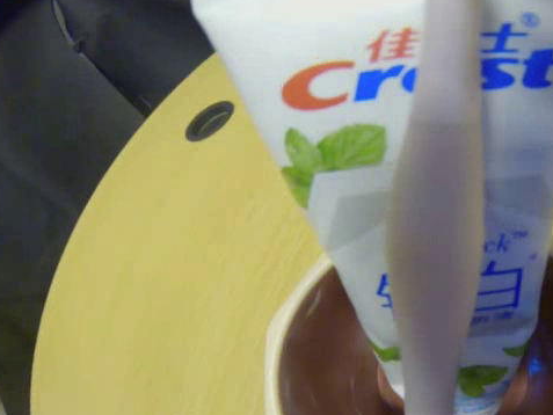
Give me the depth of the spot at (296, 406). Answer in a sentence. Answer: The spot at (296, 406) sits 7.2cm from the camera.
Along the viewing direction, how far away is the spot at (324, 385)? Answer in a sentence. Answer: The range from the camera to the spot at (324, 385) is 8.1cm.
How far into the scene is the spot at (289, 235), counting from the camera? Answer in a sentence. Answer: The scene depth at the spot at (289, 235) is 24.0cm.
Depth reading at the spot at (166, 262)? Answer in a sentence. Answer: The spot at (166, 262) is at a depth of 28.4cm.
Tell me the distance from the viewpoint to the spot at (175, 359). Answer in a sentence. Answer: The scene depth at the spot at (175, 359) is 23.3cm.
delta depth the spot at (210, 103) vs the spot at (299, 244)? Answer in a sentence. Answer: Along the optical axis, the spot at (210, 103) is offset behind the spot at (299, 244) by 16.2cm.
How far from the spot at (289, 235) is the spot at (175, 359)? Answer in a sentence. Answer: From the spot at (175, 359) to the spot at (289, 235) it is 12.1cm.
